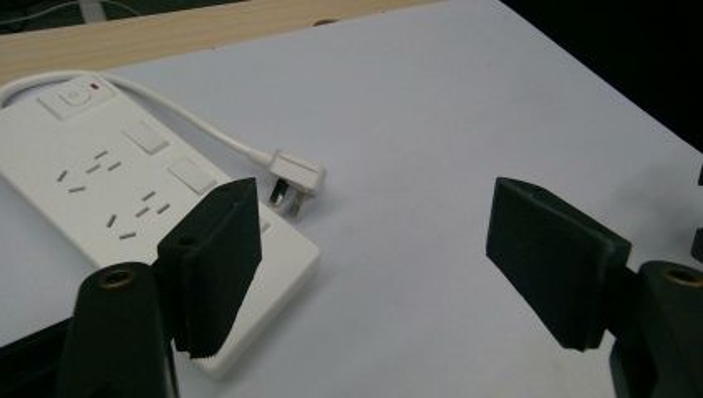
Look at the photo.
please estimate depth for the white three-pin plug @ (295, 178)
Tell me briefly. About 8.9 inches.
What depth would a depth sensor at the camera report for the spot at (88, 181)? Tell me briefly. Somewhere near 8.2 inches.
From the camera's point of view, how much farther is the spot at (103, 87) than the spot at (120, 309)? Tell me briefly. 7.3 inches farther.
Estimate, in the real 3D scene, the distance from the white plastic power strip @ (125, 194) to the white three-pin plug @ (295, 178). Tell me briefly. Straight line: 3.9 inches.
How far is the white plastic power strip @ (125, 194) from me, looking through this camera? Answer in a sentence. The depth is 8.2 inches.
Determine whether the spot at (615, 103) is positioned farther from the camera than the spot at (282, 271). yes
